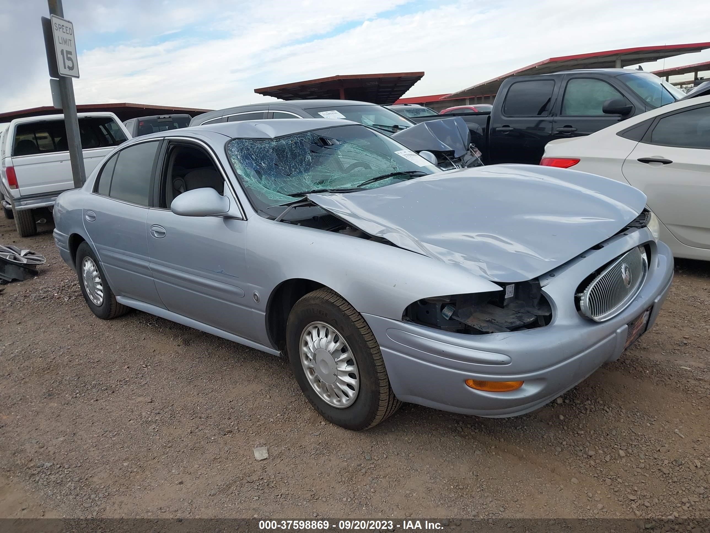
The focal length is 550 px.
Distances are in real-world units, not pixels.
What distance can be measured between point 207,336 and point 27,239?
6589 millimetres

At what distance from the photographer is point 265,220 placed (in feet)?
9.77

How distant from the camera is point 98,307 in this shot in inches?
188

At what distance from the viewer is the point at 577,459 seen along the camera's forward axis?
247 cm

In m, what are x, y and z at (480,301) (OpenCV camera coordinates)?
(0.54, 0.15, 2.38)

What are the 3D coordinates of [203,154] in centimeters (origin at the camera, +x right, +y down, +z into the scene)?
(-100, -74, 365)

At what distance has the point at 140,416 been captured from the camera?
3.21m

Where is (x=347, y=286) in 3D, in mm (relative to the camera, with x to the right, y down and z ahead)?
(-35, 91, 2514)

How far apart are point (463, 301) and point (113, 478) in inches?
73.9

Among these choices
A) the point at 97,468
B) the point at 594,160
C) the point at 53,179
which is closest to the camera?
the point at 97,468

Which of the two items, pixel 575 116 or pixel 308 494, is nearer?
pixel 308 494

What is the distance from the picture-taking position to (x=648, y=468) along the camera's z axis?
2367 millimetres

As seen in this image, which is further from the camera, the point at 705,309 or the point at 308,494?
the point at 705,309

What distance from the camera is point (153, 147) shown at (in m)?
3.94

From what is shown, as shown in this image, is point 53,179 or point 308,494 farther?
point 53,179

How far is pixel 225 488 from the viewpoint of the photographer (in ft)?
8.22

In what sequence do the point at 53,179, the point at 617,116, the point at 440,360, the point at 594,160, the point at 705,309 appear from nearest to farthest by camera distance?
the point at 440,360 < the point at 705,309 < the point at 594,160 < the point at 617,116 < the point at 53,179

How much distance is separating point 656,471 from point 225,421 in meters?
2.13

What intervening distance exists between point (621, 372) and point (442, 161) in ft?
9.15

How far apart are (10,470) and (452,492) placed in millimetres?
2219

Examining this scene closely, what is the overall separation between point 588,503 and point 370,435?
1.04m

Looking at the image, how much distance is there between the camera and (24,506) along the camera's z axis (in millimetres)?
2527

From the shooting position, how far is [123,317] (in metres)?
4.83
